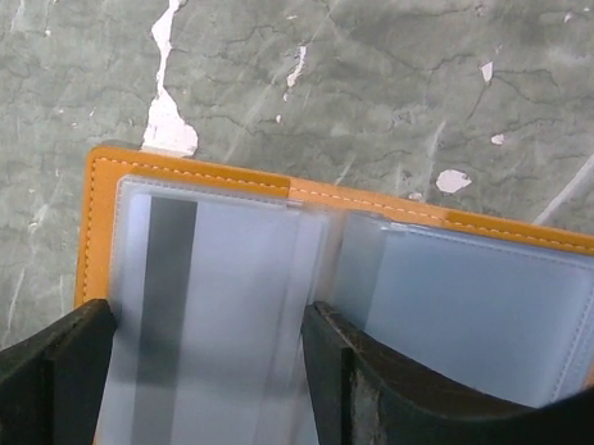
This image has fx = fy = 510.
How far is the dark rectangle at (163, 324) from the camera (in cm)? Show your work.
Real span ≈ 1.2 cm
Edge pixels: (141, 322), (182, 326)
Apparent span = √((182 - 141)² + (326 - 322)²) = 41 px
Distance = focal length × real span / apparent span = 510 × 1.2 / 41 = 14.9 cm
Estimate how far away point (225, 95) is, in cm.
13.8
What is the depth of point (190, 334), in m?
0.151
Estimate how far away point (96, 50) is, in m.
0.138
